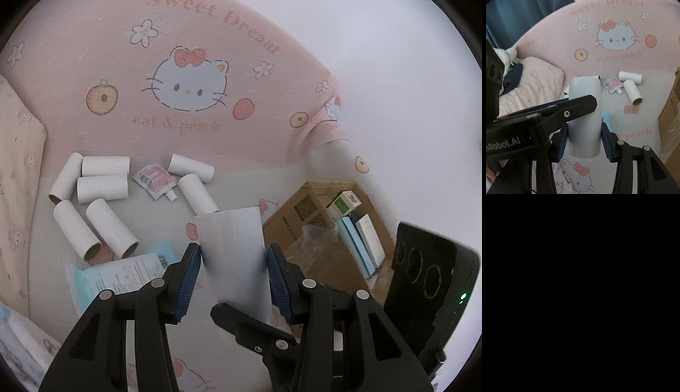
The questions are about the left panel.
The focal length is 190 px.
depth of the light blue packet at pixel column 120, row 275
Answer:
18.6 centimetres
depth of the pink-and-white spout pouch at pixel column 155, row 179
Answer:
33.0 centimetres
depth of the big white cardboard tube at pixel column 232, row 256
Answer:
10.3 centimetres
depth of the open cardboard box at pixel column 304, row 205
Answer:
25.5 centimetres
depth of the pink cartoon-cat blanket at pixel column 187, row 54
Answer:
27.2 centimetres
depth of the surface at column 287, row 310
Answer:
6.7 centimetres
